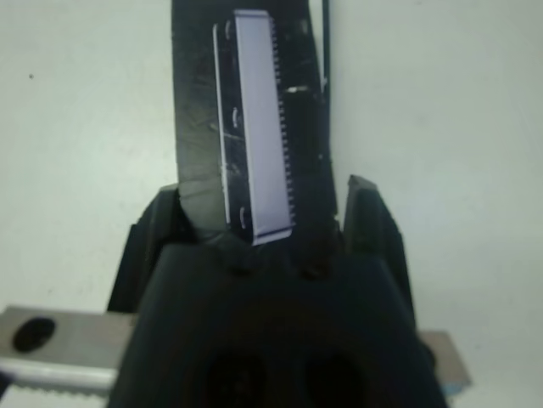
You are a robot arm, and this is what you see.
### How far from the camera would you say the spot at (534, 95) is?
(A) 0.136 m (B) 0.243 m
A

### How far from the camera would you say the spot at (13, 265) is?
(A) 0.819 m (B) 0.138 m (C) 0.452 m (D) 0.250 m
B

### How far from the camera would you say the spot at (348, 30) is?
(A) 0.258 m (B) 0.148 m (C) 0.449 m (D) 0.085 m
B

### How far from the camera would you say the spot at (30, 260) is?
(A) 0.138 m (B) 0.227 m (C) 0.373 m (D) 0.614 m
A

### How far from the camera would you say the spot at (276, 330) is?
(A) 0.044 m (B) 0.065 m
A

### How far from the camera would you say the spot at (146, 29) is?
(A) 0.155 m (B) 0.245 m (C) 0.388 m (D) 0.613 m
A

